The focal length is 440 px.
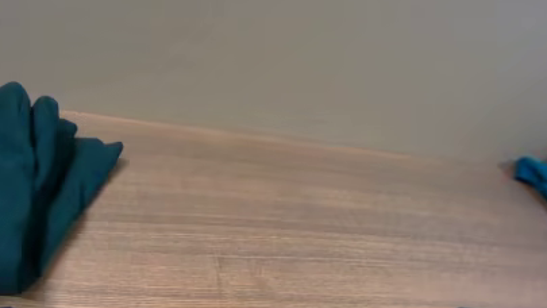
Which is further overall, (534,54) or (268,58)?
(534,54)

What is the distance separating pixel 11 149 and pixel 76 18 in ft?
0.740

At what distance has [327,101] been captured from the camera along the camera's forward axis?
65.1 centimetres

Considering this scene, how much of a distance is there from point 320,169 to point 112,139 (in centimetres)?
27.2

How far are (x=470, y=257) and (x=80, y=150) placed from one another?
44.1cm

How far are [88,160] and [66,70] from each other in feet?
0.560

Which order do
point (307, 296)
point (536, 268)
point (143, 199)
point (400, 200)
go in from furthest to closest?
point (400, 200), point (536, 268), point (143, 199), point (307, 296)

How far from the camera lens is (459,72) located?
0.673 meters

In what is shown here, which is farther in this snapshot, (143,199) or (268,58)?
(268,58)

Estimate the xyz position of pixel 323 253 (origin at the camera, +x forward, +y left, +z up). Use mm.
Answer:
(429, -48, -97)

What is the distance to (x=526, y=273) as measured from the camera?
1.603 ft

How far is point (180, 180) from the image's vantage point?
0.484 metres

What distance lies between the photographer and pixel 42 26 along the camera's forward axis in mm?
519

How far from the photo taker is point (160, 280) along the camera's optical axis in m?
0.340

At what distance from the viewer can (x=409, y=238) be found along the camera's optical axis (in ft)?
1.620

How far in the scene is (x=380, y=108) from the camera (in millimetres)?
676

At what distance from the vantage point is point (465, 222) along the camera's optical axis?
565 mm

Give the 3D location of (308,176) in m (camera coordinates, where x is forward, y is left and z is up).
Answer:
(0.570, -0.044, -0.029)

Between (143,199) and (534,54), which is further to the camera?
(534,54)

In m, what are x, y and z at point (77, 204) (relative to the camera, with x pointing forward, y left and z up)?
(0.378, 0.175, -0.045)

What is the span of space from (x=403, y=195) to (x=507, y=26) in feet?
0.949

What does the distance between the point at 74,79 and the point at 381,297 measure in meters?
0.452

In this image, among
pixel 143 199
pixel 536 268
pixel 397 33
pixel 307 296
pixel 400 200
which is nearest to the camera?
pixel 307 296
